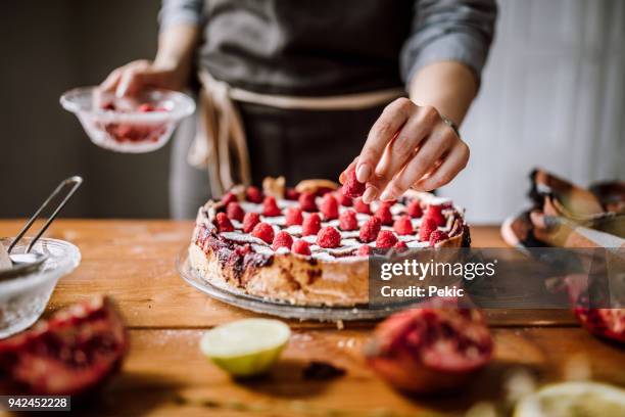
Input: Is the round cake near <311, 238> out past 0.6 m from the camera? (yes/no)
Output: yes
Input: The glass cake stand near <278, 306> closer than the apron near <231, 129>? (yes/no)
Output: yes
Input: How much distance separates the camera from the glass bowl near <128, 118>, in metres?
Output: The glass bowl near <128, 118> sits about 0.977 m away.
Input: Depth estimate for the lime half near <246, 345>, please. (in metres)
Output: Its depth is about 0.666 m.
Input: Give the 3D distance separating the glass cake stand near <278, 306> and the blurred foreground fruit near <430, 348>. (in metres)
Output: Around 0.165 m, point to point.
Input: Judging by depth only, is pixel <217, 339> nearer to the viewer than pixel <206, 275>? (yes/no)
Output: yes
Input: Am I right that the blurred foreground fruit near <430, 348> is closer to the camera than pixel <543, 298>, or not? (yes/no)
Output: yes
